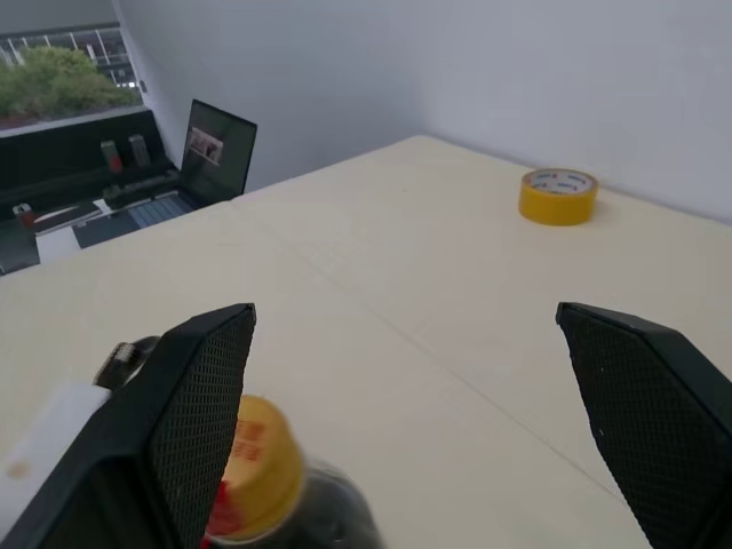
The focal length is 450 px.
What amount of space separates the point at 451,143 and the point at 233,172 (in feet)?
1.45

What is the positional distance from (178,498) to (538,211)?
22.20 inches

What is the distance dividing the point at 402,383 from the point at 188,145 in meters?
0.87

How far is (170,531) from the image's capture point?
0.06 m

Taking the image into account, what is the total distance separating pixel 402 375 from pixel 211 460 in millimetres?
307

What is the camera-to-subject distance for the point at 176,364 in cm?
6.8

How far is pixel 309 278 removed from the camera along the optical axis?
0.50 meters

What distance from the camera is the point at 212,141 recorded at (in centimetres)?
96.4

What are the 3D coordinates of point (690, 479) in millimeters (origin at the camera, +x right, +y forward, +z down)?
(47, 63, 29)

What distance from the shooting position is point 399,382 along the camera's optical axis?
36.5 centimetres

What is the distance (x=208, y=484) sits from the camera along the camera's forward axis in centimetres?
7.4

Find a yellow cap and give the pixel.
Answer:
[259, 463]

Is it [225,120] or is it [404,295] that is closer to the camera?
[404,295]

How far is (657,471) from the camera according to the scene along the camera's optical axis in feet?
0.23

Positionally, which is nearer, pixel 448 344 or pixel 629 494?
pixel 629 494

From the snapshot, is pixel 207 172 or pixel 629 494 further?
pixel 207 172

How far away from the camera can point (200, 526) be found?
7.1 centimetres

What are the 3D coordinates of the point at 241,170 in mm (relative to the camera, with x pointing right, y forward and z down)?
(-236, 913, -205)
